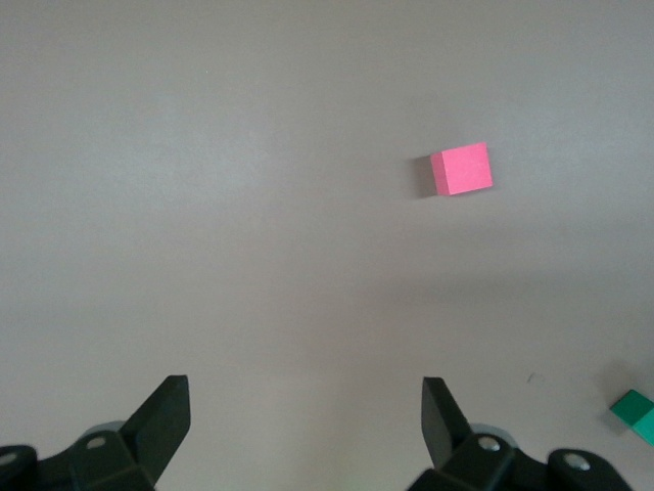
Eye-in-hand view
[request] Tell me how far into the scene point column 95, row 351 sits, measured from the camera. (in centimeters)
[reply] roughly 61.9 centimeters
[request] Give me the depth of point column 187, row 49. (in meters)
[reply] roughly 0.555 meters
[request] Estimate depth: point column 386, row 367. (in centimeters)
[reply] roughly 62.4 centimeters
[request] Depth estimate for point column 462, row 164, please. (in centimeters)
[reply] roughly 51.9 centimeters
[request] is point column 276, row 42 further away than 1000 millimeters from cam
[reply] nope
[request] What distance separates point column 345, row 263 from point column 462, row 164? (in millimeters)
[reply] roughly 216 millimeters
